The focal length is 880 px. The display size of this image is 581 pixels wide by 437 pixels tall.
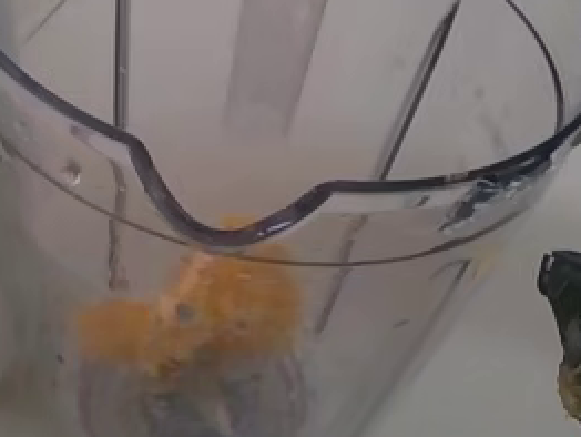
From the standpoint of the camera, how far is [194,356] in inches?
7.84

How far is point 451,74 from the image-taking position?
0.22m

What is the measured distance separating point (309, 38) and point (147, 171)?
129 millimetres

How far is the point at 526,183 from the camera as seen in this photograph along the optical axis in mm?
139

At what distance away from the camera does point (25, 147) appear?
14.0cm

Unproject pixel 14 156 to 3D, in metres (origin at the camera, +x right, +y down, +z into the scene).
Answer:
(-0.048, -0.011, 0.147)

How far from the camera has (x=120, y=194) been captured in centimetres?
13.3

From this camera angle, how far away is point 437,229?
14.2 centimetres

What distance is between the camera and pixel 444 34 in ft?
0.71

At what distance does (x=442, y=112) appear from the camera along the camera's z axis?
0.22 metres

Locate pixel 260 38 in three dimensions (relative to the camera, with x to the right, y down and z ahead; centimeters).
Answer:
(-0.9, -5.1, 24.9)

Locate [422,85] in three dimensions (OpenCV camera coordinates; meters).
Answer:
(0.033, -0.034, 0.226)

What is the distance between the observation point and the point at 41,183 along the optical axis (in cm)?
14.6
